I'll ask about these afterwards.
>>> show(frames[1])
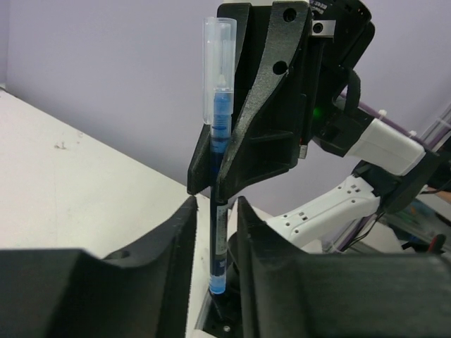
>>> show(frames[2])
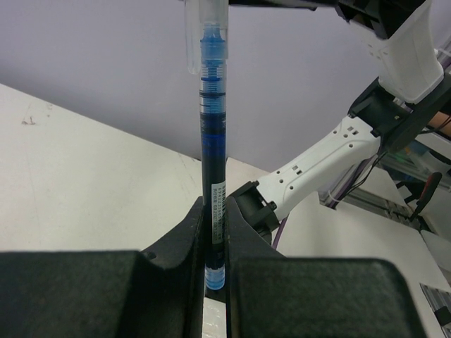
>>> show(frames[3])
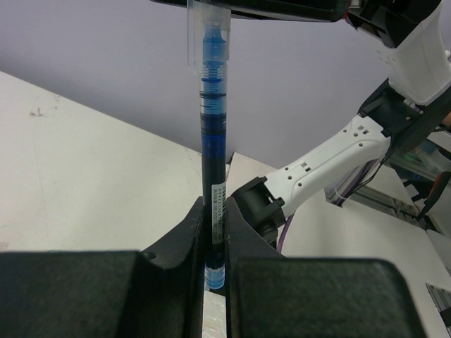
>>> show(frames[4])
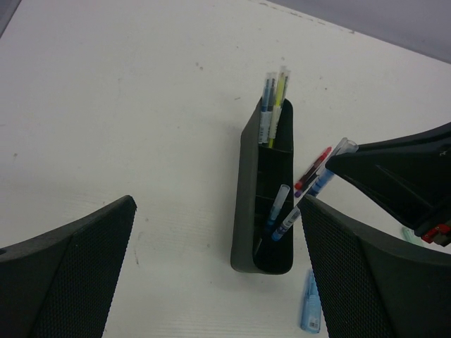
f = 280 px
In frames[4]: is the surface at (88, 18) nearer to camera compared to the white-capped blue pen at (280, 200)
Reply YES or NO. NO
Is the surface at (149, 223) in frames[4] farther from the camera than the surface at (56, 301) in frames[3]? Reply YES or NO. YES
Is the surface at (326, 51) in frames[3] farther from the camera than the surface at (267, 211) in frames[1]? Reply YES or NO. NO
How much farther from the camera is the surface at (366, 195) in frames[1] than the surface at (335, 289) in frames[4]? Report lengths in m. 0.340 meters
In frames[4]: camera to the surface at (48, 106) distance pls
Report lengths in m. 0.395 meters
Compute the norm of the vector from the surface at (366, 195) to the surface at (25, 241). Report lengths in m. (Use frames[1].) 0.546 meters
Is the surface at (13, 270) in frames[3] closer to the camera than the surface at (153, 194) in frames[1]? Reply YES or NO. YES
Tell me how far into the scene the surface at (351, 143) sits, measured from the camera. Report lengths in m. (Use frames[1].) 0.295 meters
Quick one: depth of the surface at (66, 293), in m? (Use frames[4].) 0.089 meters
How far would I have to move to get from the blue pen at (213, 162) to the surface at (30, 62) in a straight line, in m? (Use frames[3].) 0.791 meters
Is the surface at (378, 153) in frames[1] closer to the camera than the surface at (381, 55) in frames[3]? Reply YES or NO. NO
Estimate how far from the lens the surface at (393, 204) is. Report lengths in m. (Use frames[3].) 0.864 meters
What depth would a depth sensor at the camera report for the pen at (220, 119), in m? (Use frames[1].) 0.133 meters
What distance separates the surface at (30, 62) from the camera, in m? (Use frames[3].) 0.672 meters
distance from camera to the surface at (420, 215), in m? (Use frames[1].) 1.211 meters
